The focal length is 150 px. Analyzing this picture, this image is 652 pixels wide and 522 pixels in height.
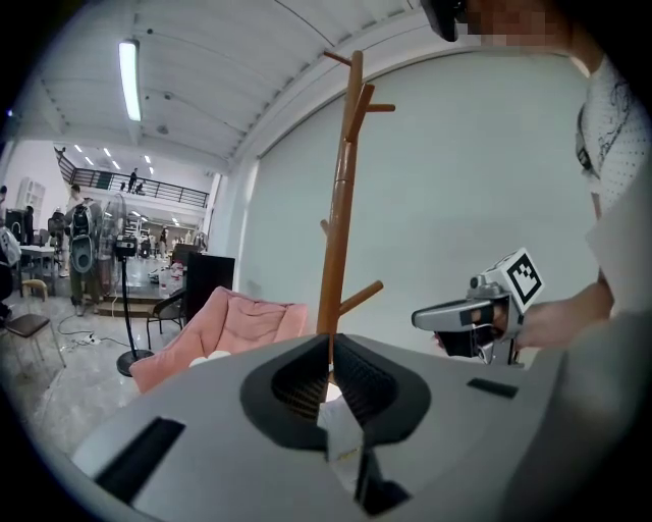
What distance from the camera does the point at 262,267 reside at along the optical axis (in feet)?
4.676

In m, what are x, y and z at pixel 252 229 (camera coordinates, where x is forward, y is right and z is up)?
(1.712, -0.900, 0.352)

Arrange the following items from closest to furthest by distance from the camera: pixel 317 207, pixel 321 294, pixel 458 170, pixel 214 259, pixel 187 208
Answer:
1. pixel 321 294
2. pixel 458 170
3. pixel 317 207
4. pixel 214 259
5. pixel 187 208

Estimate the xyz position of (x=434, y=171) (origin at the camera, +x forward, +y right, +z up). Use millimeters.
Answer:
(529, 461, 378)

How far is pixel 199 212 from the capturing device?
16.170 ft

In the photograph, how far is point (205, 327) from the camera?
0.680 metres

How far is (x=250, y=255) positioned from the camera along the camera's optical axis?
1.674m

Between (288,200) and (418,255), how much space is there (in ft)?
3.541

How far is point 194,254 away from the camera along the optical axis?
975 millimetres

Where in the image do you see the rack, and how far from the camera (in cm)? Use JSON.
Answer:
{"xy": [340, 204], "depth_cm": 21.8}

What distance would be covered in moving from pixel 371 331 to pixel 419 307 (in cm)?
24.7

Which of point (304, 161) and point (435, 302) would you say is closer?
point (435, 302)

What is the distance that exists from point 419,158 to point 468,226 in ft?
1.255

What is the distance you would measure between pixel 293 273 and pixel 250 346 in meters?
0.547

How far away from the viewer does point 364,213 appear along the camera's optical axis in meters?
0.749

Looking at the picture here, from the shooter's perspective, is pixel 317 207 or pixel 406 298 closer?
pixel 406 298

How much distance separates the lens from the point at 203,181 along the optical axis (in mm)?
4668

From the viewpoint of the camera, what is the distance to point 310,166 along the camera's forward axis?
3.592 ft
